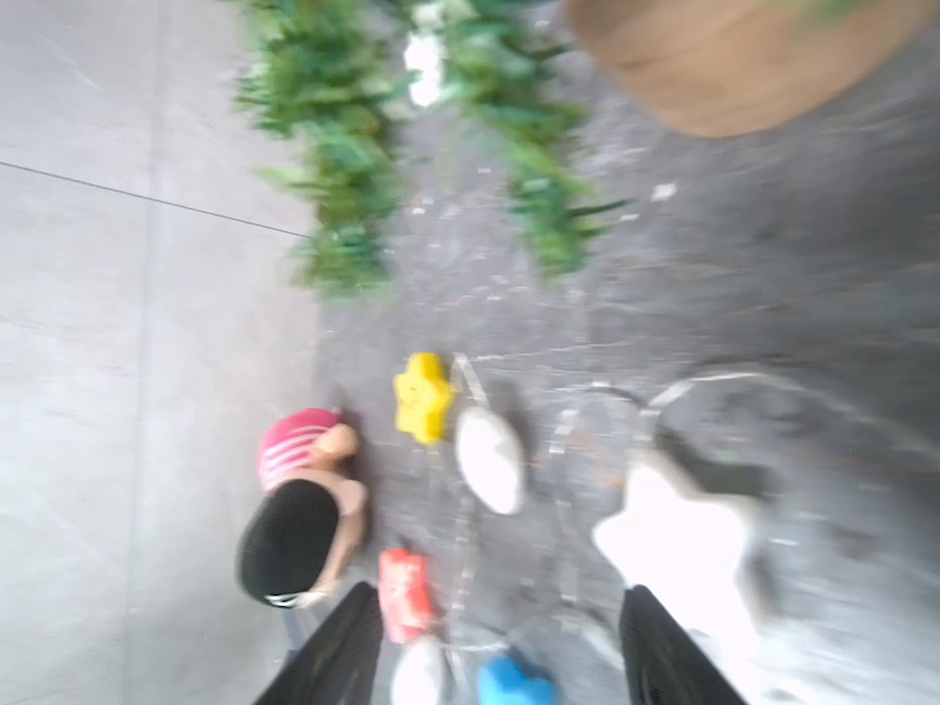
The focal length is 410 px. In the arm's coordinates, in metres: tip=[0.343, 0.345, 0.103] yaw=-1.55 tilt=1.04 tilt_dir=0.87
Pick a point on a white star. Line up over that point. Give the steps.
White star: at (675, 541)
Spot straight below the gripper: (678, 547)
Error right in the image ≈ -0.001 m
Error up in the image ≈ 0.002 m
Image right, in the arm's axes = (cos(yaw), sin(yaw)) = (cos(-1.55), sin(-1.55)) = (0.021, -1.000)
Image up, in the arm's axes = (-sin(yaw), cos(yaw)) = (1.000, 0.021)
Move = error right × image right + error up × image up = -0.001 × (0.021, -1.000) + 0.002 × (1.000, 0.021) = (0.002, 0.001) m
Target = tip + move = (0.343, 0.345) + (0.002, 0.001) = (0.345, 0.346) m
Distance to move = √(0.002² + 0.001²) = 0.002 m
Already lined up (within 0.02 m)? 0.002 < 0.02, so yes
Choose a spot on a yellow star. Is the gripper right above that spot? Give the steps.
Yellow star: at (422, 386)
Spot straight below the gripper: (678, 547)
Error right in the image ≈ -0.179 m
Error up in the image ≈ 0.065 m
Image right, in the arm's axes = (cos(yaw), sin(yaw)) = (cos(-1.55), sin(-1.55)) = (0.021, -1.000)
Image up, in the arm's axes = (-sin(yaw), cos(yaw)) = (1.000, 0.021)
Move = error right × image right + error up × image up = -0.179 × (0.021, -1.000) + 0.065 × (1.000, 0.021) = (0.061, 0.180) m
Target = tip + move = (0.343, 0.345) + (0.061, 0.180) = (0.404, 0.525) m
Distance to move = √(0.061² + 0.180²) = 0.190 m
Lined up (within 0.02 m)? 0.190 ≥ 0.02, so no
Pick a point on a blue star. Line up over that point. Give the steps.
Blue star: at (516, 701)
Spot straight below the gripper: (678, 547)
Error right in the image ≈ -0.090 m
Error up in the image ≈ -0.085 m
Image right, in the arm's axes = (cos(yaw), sin(yaw)) = (cos(-1.55), sin(-1.55)) = (0.021, -1.000)
Image up, in the arm's axes = (-sin(yaw), cos(yaw)) = (1.000, 0.021)
Move = error right × image right + error up × image up = -0.090 × (0.021, -1.000) + (-0.085) × (1.000, 0.021) = (-0.087, 0.088) m
Target = tip + move = (0.343, 0.345) + (-0.087, 0.088) = (0.256, 0.433) m
Distance to move = √((-0.087)² + 0.088²) = 0.124 m
Already lined up (within 0.02 m)? 0.124 ≥ 0.02, so no
